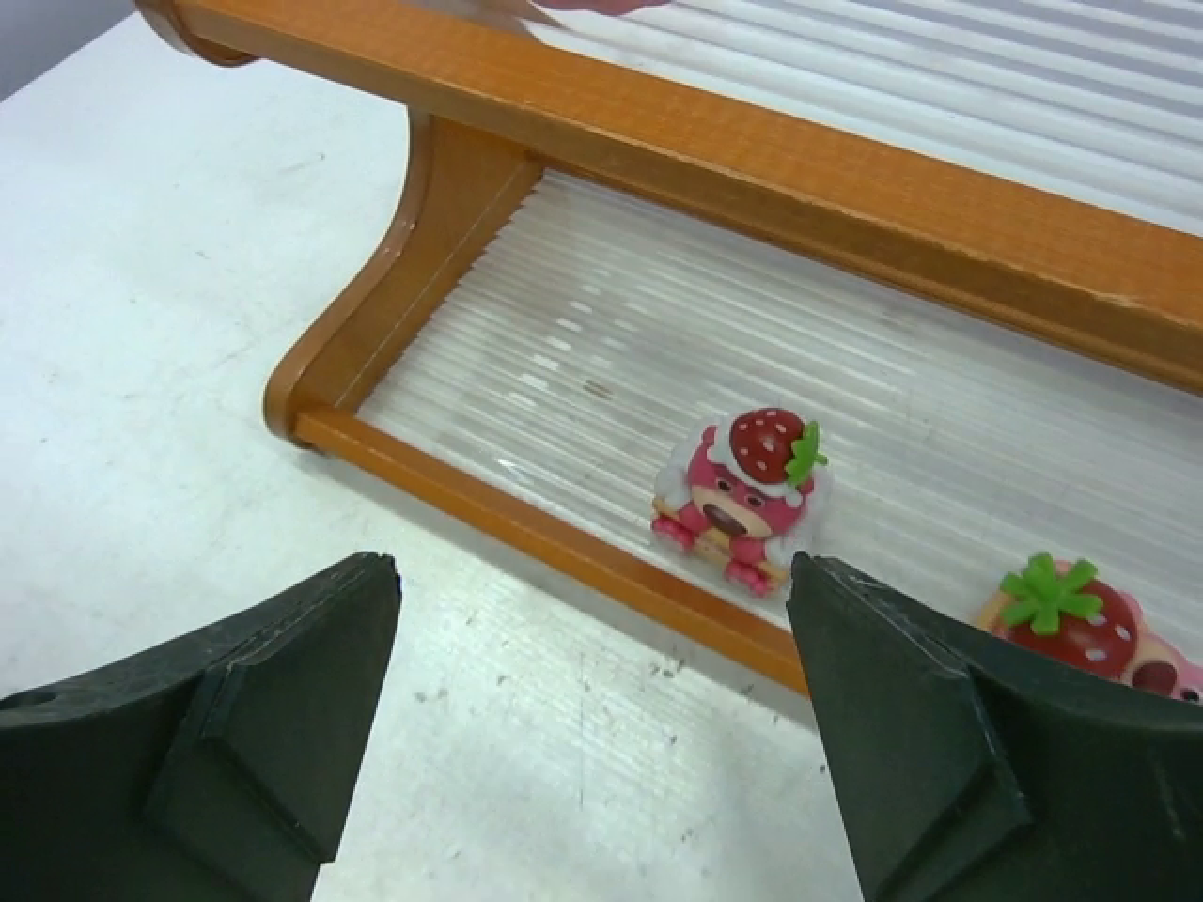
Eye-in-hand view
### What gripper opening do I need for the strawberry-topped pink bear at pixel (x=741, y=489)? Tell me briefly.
roughly 0.05 meters

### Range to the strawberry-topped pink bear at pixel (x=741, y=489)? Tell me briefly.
0.21 meters.

